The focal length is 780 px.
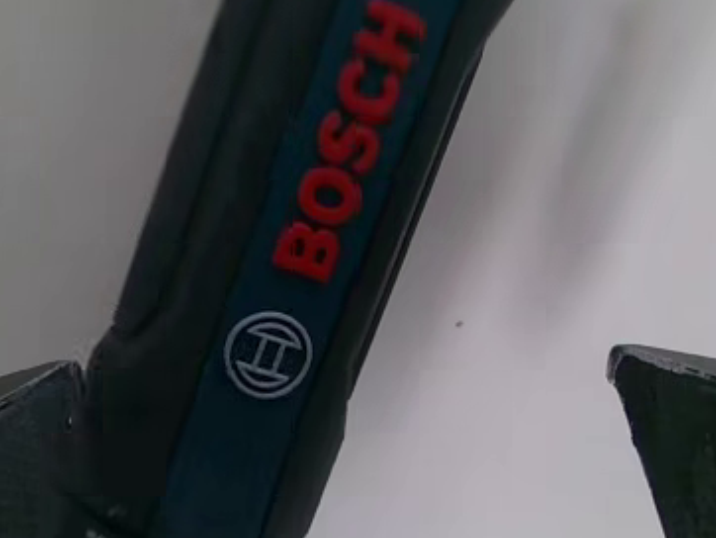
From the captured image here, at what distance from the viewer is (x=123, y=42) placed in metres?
0.12

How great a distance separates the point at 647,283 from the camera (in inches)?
5.27

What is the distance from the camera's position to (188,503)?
0.328 feet

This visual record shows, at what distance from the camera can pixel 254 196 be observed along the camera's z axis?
0.10m

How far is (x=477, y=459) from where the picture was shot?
0.13 meters

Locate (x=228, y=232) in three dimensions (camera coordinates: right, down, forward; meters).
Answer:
(-0.016, -0.005, 0.098)

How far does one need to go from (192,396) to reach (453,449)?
51mm

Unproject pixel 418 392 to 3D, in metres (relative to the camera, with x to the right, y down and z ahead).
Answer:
(0.010, 0.021, 0.131)

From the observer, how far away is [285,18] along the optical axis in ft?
0.32

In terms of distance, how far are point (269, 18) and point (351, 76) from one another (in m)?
0.01

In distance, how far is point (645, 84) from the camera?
130 millimetres

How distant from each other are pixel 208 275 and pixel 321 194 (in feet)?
0.06

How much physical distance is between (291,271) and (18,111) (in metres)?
0.06

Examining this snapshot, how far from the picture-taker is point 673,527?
0.09 metres

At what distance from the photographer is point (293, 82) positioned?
3.80 inches

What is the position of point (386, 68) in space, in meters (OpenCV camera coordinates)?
(0.003, -0.024, 0.098)

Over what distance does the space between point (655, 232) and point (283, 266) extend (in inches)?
2.68
